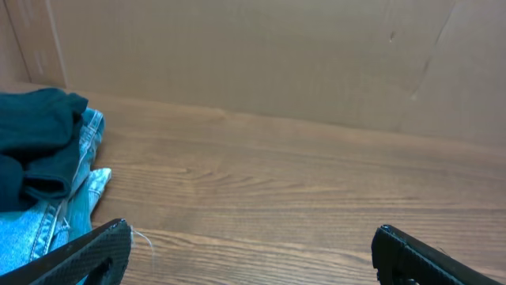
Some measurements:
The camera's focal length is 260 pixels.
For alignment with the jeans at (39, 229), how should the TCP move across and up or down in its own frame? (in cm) To line the gripper up with the jeans at (39, 229) in its own frame, it should move 16.8 centimetres to the left and 7.7 centimetres down.
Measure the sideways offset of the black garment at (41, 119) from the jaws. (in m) Roughly 0.234 metres to the left for the black garment at (41, 119).
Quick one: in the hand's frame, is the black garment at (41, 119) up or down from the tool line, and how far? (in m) The TCP, moving up or down in the gripper frame to center on the black garment at (41, 119), needs to go 0.028 metres down.
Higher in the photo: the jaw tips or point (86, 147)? Point (86, 147) is higher in the photo.
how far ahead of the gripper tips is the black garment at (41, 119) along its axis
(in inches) The black garment at (41, 119) is 7.6 inches ahead.
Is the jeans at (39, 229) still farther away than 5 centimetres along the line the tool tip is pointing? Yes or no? Yes.
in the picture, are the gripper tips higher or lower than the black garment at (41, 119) In the picture, the gripper tips appear lower than the black garment at (41, 119).
